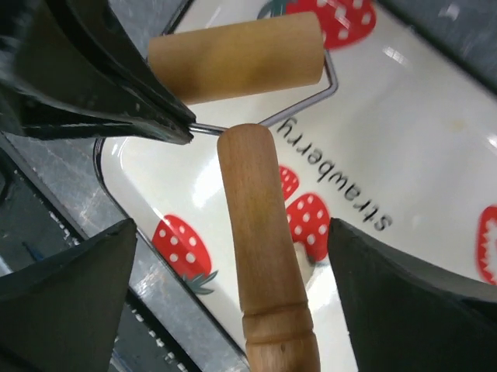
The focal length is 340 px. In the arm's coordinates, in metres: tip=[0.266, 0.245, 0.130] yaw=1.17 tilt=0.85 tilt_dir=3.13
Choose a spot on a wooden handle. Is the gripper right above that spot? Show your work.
Wooden handle: at (278, 325)
Going straight down, the gripper lands at: (231, 225)
Gap right in the picture: about 0.027 m
Gap up in the picture: about -0.032 m
Picture right, in the arm's axes = (cos(yaw), sin(yaw)) = (cos(1.17), sin(1.17)) = (0.390, 0.921)
Picture up, in the arm's axes = (-sin(yaw), cos(yaw)) = (-0.921, 0.390)
Move = gap right * picture right + gap up * picture up = 0.027 * (0.390, 0.921) + (-0.032) * (-0.921, 0.390) = (0.040, 0.012) m
Target = tip + move = (0.266, 0.245) + (0.040, 0.012) = (0.306, 0.257) m
Length of the move = sqrt(0.040^2 + 0.012^2) = 0.042 m
Lined up (within 0.02 m)? 0.042 >= 0.02, so no
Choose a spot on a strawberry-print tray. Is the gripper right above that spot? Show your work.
Strawberry-print tray: at (411, 158)
Going straight down, the gripper lands at: (231, 225)
Gap right in the picture: about 0.077 m
Gap up in the picture: about 0.027 m
Picture right, in the arm's axes = (cos(yaw), sin(yaw)) = (cos(1.17), sin(1.17)) = (0.390, 0.921)
Picture up, in the arm's axes = (-sin(yaw), cos(yaw)) = (-0.921, 0.390)
Move = gap right * picture right + gap up * picture up = 0.077 * (0.390, 0.921) + 0.027 * (-0.921, 0.390) = (0.005, 0.081) m
Target = tip + move = (0.266, 0.245) + (0.005, 0.081) = (0.271, 0.326) m
Length of the move = sqrt(0.005^2 + 0.081^2) = 0.081 m
Lined up (within 0.02 m)? 0.081 >= 0.02, so no
